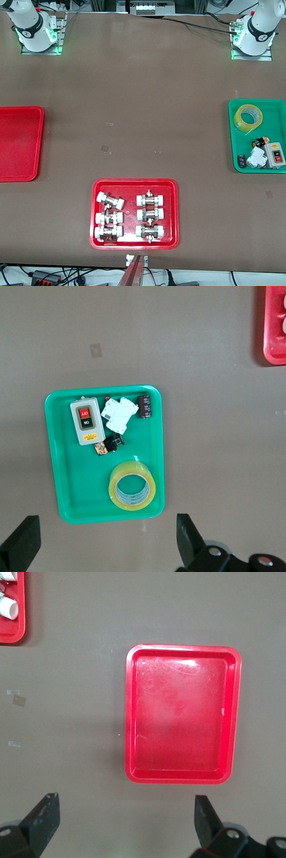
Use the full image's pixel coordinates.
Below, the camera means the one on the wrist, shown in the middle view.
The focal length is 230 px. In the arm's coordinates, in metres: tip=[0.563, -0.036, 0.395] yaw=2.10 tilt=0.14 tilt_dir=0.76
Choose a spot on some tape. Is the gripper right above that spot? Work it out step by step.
Tape: at (133, 486)
Spot straight below the gripper: (113, 422)
Gap right in the picture ≈ 0.045 m
Gap up in the picture ≈ -0.175 m
Picture right, in the arm's axes = (cos(yaw), sin(yaw)) = (cos(2.10), sin(2.10)) = (-0.505, 0.863)
Picture up, in the arm's axes = (-sin(yaw), cos(yaw)) = (-0.863, -0.505)
Move = gap right × picture right + gap up × picture up = 0.045 × (-0.505, 0.863) + (-0.175) × (-0.863, -0.505) = (0.128, 0.127) m
New position = tip + move = (0.563, -0.036) + (0.128, 0.127) = (0.691, 0.091) m
Distance to move = √(0.128² + 0.127²) = 0.180 m
Lined up (within 0.02 m)? 0.180 ≥ 0.02, so no
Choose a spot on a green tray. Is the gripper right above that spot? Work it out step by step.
Green tray: at (59, 483)
Spot straight below the gripper: (113, 422)
Gap right in the picture ≈ -0.135 m
Gap up in the picture ≈ -0.146 m
Picture right, in the arm's axes = (cos(yaw), sin(yaw)) = (cos(2.10), sin(2.10)) = (-0.505, 0.863)
Picture up, in the arm's axes = (-sin(yaw), cos(yaw)) = (-0.863, -0.505)
Move = gap right × picture right + gap up × picture up = -0.135 × (-0.505, 0.863) + (-0.146) × (-0.863, -0.505) = (0.194, -0.043) m
New position = tip + move = (0.563, -0.036) + (0.194, -0.043) = (0.757, -0.079) m
Distance to move = √(0.194² + (-0.043)²) = 0.199 m
Lined up (within 0.02 m)? 0.199 ≥ 0.02, so no
